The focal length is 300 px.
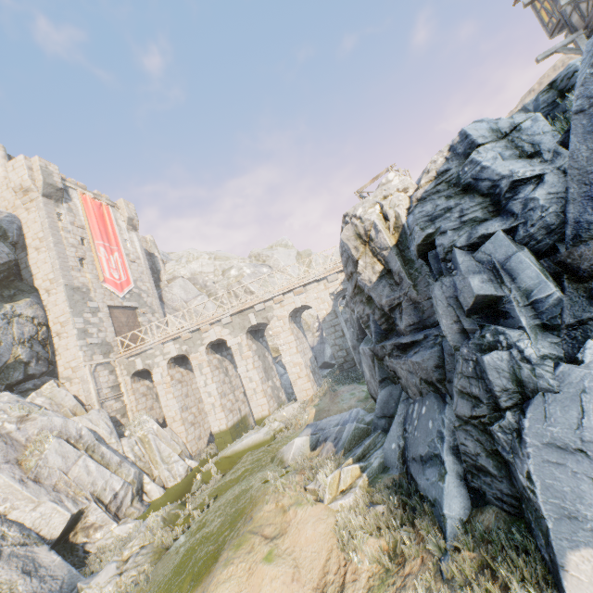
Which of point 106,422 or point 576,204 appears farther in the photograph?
point 106,422

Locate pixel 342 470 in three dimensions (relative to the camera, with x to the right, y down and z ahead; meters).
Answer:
(1.22, 4.63, 7.91)

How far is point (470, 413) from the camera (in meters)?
5.51

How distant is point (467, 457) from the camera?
559 centimetres

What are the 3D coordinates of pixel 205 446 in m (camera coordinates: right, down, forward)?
(-6.31, 10.35, 20.50)

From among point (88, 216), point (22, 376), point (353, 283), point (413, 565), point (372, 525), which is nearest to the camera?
point (413, 565)

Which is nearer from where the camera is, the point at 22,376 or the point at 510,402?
the point at 510,402

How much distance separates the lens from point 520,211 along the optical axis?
539 centimetres

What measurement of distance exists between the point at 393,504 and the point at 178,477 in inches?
574

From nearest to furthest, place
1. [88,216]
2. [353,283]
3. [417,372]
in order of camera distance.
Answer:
1. [417,372]
2. [353,283]
3. [88,216]

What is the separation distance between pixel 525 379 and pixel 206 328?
57.5 ft

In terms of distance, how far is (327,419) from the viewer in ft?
40.7

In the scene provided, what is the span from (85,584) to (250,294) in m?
28.5

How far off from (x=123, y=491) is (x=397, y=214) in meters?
16.9

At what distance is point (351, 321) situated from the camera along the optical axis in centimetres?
1438

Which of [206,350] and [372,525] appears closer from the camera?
[372,525]

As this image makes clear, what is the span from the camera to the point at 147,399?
21422 millimetres

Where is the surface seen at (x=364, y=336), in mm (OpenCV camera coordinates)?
(2798, 1656, 12180)

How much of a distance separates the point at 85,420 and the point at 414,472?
1716 centimetres

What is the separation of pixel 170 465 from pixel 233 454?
6434mm

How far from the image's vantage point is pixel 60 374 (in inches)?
739

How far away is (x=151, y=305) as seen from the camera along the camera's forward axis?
2666 centimetres

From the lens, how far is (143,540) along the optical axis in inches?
379
